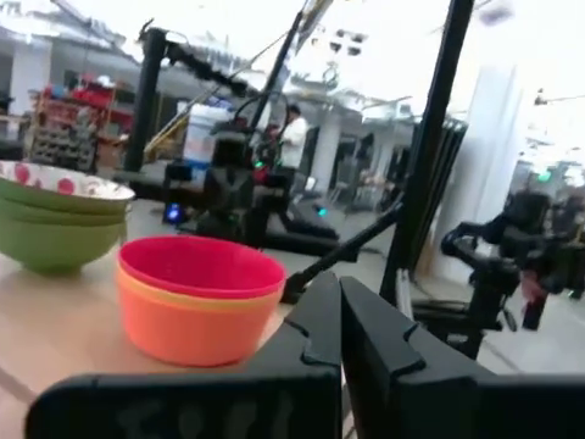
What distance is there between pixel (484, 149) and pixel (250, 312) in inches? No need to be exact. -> Somewhere around 179 inches.
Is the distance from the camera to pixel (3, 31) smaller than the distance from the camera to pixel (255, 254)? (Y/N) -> N.
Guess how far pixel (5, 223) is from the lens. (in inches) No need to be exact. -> 13 inches from the camera.
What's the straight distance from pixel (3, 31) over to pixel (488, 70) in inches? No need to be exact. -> That's roughly 194 inches.
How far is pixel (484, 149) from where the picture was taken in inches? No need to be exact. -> About 166 inches from the camera.
